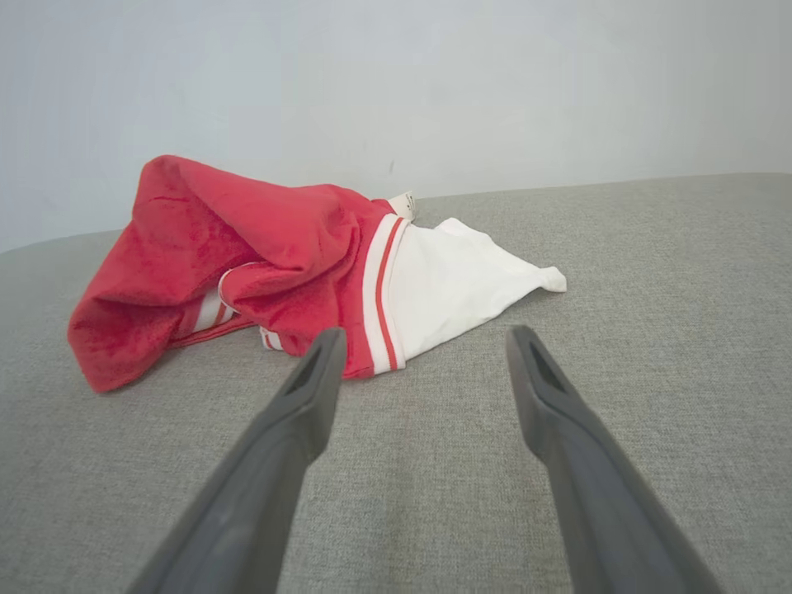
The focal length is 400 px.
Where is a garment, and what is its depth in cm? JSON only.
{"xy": [284, 265], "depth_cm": 20.7}
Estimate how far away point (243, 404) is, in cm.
21.7
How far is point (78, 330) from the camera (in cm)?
21.3
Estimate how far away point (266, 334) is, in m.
0.239
